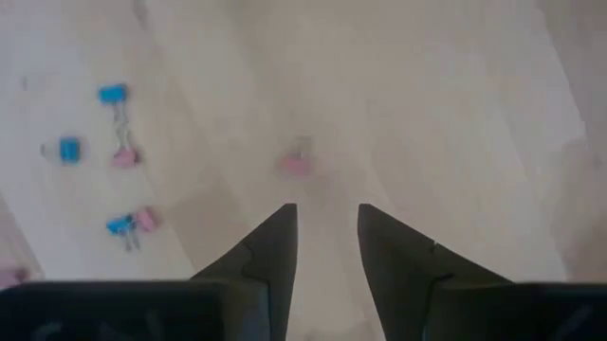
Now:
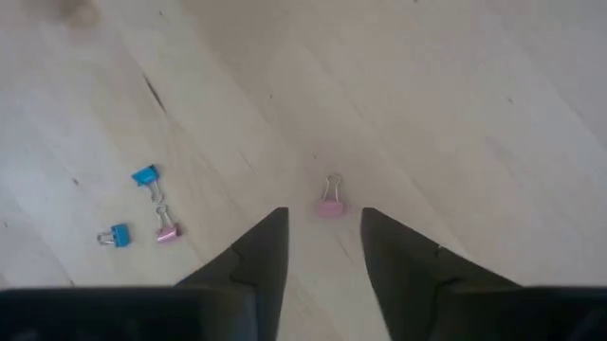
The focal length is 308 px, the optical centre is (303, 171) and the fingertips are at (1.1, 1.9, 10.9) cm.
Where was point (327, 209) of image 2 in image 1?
[293, 166]
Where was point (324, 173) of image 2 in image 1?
[296, 133]
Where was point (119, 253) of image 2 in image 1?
[65, 170]
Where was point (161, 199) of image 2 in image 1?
[124, 121]
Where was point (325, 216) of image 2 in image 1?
[290, 172]
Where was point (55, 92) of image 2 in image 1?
out of view
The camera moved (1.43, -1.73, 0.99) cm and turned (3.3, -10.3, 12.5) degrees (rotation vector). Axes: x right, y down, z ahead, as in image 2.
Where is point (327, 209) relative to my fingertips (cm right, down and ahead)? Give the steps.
In image 1: (293, 166)
Lens distortion: small
Corrected for the turn = (293, 166) rotated by (-3.3, 10.3, -12.5) degrees = (349, 180)
Shift in y = 180 - 209 = -29 px
Pixels from centre = 180 - 171 = 9 px
Depth = (focal length × move down - pixels from centre × move ahead) / shift = (308 × (-1.73) - 9 × 0.99) / (-29) = (-532.84 - 8.91) / (-29) = -541.75 / (-29) = 18.7 cm
Right of the camera = (x - centre x) × depth / focal length = (327 - 303) × 18.7 / 308 = 1.5 cm
Down from the camera = (y - centre y) × depth / focal length = (209 - 171) × 18.7 / 308 = 2.3 cm
From the fingertips = (right, down, depth) - fingertips = (1.5, 2.3, 18.7) - (1.1, 1.9, 10.9) = (0.4, 0.4, 7.8) cm
Is that point where the fingertips would close? no
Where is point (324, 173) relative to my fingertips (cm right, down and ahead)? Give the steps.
In image 1: (296, 133)
Lens distortion: small
Corrected for the turn = (296, 133) rotated by (-3.3, 10.3, -12.5) degrees = (345, 147)
Shift in y = 147 - 173 = -26 px
Pixels from centre = 147 - 171 = -24 px
Depth = (focal length × move down - pixels from centre × move ahead) / shift = (308 × (-1.73) - (-24) × 0.99) / (-26) = (-532.84 - (-23.76)) / (-26) = -509.08 / (-26) = 19.6 cm
Right of the camera = (x - centre x) × depth / focal length = (324 - 303) × 19.6 / 308 = 1.3 cm
Down from the camera = (y - centre y) × depth / focal length = (173 - 171) × 19.6 / 308 = 0.1 cm
From the fingertips = (right, down, depth) - fingertips = (1.3, 0.1, 19.6) - (1.1, 1.9, 10.9) = (0.2, -1.8, 8.7) cm
Is that point where the fingertips would close? no
